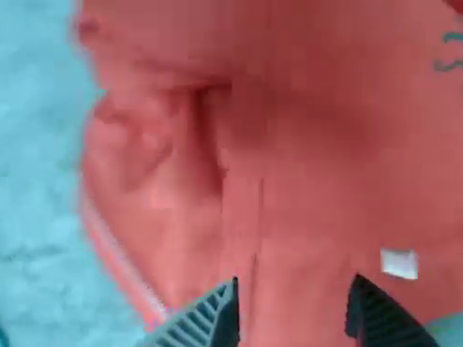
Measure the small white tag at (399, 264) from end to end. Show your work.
Physical size: about 1.7 cm
Edge pixels: (380, 263), (418, 265)
Size in pixels = sqrt((418 - 380)^2 + (265 - 263)^2) = 38 px
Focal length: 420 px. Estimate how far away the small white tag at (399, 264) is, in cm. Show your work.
Distance = focal length * physical size / size in pixels = 420 * 1.7 / 38 = 18.8 cm
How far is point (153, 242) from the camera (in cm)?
19.0
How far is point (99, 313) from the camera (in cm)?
21.3
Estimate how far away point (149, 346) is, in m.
0.097
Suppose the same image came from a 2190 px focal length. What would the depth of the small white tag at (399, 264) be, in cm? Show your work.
Distance = focal length * physical size / size in pixels = 2190 * 1.7 / 38 = 98.0 cm
